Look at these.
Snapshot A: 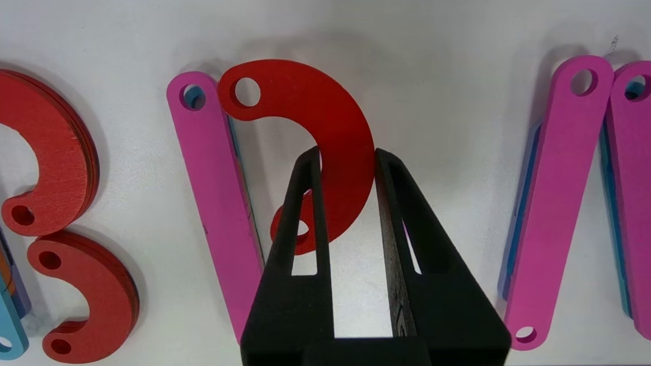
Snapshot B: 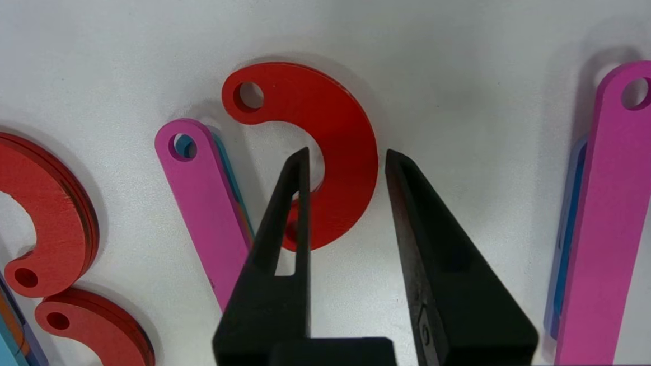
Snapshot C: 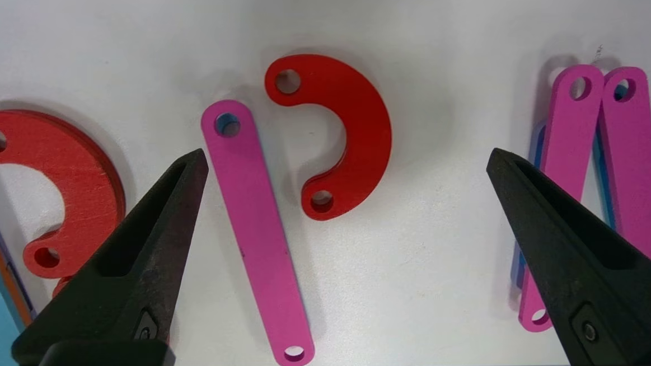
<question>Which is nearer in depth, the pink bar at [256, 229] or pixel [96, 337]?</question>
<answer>Pixel [96, 337].</answer>
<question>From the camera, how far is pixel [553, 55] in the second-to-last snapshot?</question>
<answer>11.4cm.</answer>
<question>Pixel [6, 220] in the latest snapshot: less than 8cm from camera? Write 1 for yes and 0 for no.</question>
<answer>0</answer>
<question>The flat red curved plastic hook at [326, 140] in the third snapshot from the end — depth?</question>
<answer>12.6cm.</answer>
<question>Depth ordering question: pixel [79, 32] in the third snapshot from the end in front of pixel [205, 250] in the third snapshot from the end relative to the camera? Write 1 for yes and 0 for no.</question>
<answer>1</answer>
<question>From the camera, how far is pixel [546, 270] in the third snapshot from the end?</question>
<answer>15.5cm.</answer>
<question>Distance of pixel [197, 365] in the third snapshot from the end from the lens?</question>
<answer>19.0cm.</answer>
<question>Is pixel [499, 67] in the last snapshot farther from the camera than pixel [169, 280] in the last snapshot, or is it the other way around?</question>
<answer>Pixel [499, 67] in the last snapshot.</answer>
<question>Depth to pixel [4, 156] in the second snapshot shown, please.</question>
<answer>12.8cm.</answer>
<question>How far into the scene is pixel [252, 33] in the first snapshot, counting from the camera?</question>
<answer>13.4cm.</answer>
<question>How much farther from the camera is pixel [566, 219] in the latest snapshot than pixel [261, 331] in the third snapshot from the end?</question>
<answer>2.2cm.</answer>
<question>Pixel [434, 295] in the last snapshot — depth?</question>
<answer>18.5cm.</answer>
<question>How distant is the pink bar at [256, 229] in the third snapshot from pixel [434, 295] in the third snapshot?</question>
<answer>9.9cm.</answer>
